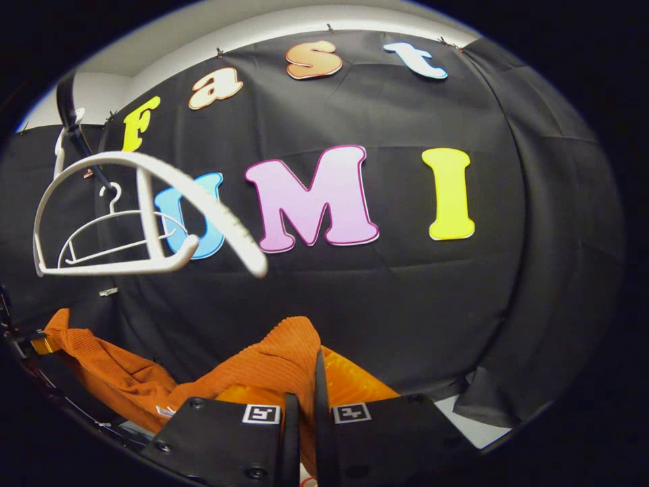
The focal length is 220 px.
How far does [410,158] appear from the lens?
19.66 inches

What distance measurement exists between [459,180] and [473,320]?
533 mm

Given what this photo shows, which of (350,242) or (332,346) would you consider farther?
(332,346)

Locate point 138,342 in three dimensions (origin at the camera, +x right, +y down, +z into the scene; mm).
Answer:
(-997, 612, 710)

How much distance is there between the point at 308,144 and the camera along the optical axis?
54.0 cm

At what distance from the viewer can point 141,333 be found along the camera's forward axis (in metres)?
0.725

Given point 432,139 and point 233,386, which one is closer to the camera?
point 233,386

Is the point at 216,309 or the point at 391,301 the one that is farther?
the point at 216,309

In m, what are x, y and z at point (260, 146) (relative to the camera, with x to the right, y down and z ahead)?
(-0.182, -0.329, 0.559)

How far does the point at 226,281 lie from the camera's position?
25.05 inches

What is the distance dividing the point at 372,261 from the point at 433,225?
199 millimetres

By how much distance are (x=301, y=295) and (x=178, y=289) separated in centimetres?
48.8

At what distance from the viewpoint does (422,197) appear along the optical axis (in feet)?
1.687

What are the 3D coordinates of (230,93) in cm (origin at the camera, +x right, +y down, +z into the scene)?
(-31.3, -61.4, 52.7)

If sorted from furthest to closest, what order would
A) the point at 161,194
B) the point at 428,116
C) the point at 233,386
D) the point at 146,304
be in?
the point at 146,304
the point at 161,194
the point at 428,116
the point at 233,386

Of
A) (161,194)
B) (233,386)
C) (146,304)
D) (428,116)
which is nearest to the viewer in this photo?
(233,386)

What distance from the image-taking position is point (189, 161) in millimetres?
581

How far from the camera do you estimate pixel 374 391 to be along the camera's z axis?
2.85 inches

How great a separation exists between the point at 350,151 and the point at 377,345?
2.232 ft

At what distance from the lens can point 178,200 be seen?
0.605 meters

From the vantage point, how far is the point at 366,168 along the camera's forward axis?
0.521m

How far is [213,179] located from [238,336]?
24.96 inches

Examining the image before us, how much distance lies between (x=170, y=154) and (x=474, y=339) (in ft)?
4.593
